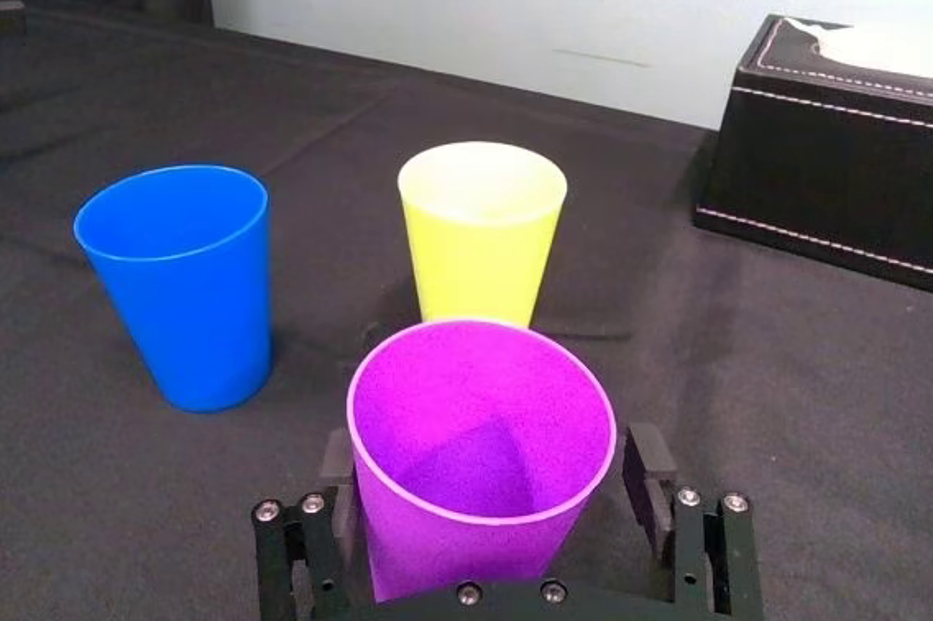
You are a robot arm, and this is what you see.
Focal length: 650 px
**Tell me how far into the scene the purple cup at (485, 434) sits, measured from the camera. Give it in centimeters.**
18.6 cm

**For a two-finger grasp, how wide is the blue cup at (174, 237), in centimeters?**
5.3 cm

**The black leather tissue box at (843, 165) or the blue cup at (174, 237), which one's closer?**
the blue cup

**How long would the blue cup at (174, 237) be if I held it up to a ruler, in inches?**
3.6 in

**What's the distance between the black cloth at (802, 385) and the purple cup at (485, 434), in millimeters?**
167 mm

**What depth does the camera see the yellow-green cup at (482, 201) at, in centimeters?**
27.9 cm

